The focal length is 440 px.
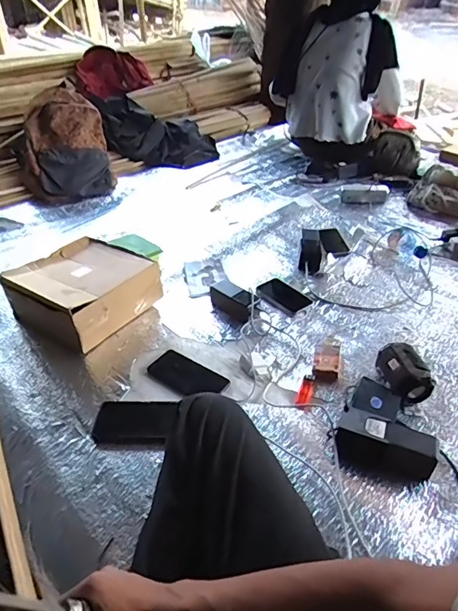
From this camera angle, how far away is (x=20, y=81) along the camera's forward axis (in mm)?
1913

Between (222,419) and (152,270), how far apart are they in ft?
1.711

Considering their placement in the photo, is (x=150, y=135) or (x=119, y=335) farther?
(x=150, y=135)

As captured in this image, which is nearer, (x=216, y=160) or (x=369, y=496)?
(x=369, y=496)

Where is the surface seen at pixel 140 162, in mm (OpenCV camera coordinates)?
(-347, -558, 1714)

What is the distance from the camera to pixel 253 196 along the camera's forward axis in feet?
5.008

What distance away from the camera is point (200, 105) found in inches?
79.76

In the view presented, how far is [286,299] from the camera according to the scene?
3.454 ft

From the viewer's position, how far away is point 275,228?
1.307m

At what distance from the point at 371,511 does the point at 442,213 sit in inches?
39.72

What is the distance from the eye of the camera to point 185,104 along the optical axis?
1974mm

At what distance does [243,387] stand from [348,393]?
0.192 metres

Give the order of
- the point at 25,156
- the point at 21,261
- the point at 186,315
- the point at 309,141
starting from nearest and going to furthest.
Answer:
1. the point at 186,315
2. the point at 21,261
3. the point at 25,156
4. the point at 309,141

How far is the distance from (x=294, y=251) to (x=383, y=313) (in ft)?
1.110

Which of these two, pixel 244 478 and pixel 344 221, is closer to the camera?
pixel 244 478

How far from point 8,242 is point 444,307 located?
1.218 metres

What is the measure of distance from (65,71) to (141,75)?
328 mm

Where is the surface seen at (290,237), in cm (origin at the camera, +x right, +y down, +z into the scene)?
(18.1, -20.0, 128.4)

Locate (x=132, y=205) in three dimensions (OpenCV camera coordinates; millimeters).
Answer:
(-330, -340, 1494)

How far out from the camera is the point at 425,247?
1.137m

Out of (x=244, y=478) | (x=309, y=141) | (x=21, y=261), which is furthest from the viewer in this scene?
(x=309, y=141)

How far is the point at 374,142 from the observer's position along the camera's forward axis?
1659 mm

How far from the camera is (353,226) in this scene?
1304 millimetres
